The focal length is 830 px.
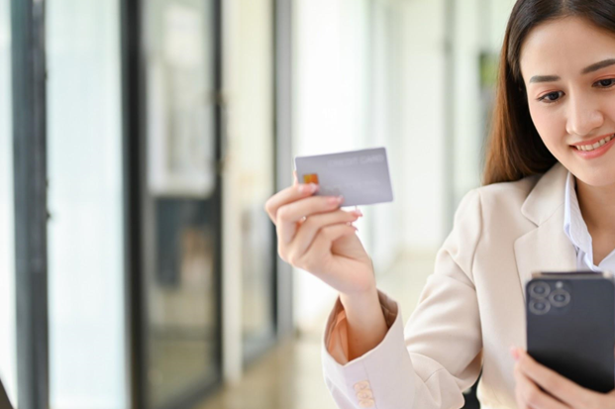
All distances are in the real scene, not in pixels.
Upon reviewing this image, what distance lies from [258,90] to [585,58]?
12.5 ft

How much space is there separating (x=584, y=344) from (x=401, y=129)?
21.1ft

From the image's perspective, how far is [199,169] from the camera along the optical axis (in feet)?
13.2

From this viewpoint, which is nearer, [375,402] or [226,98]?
[375,402]

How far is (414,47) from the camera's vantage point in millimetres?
6887

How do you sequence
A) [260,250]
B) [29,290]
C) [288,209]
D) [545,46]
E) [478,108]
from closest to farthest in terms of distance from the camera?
[288,209] → [545,46] → [29,290] → [260,250] → [478,108]

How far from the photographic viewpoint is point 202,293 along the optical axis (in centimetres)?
410

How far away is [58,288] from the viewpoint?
295 centimetres

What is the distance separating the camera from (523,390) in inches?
35.2

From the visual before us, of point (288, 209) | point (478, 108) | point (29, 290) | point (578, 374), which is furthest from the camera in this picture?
point (478, 108)

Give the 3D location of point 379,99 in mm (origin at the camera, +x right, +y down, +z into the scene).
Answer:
(703, -1018, 8019)

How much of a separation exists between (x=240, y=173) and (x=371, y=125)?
11.3 feet

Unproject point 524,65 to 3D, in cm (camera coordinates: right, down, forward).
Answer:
(35, -22, 131)

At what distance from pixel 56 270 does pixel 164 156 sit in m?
0.90

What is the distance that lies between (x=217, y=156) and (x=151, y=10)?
2.97ft

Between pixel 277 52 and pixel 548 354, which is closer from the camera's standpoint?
pixel 548 354

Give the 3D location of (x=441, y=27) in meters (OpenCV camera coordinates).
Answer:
(1.07, -1.42, 6.60)

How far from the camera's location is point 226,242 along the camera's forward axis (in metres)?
4.30

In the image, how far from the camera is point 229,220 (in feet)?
14.1

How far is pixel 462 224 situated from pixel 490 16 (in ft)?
16.6

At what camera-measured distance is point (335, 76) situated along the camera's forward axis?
639cm

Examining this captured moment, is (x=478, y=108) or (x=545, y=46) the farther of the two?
(x=478, y=108)

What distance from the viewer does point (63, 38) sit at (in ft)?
9.58
